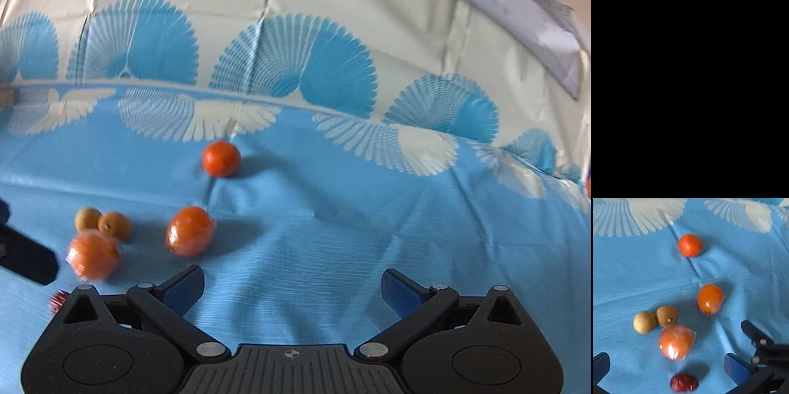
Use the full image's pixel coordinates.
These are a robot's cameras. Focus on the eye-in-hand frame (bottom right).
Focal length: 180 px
> How wide does the hand have to open to take the larger wrapped orange fruit near 676,342? Reply in plain English.
My estimate is 1.4 inches.
> Not the pixel distance, the real one: how far is the larger wrapped orange fruit near 676,342 from the small red fruit near 684,382? Reply in plain English.
1.7 inches or so.
> distance from camera to the larger wrapped orange fruit near 676,342? Reply in plain English.
That's 6.7 inches.
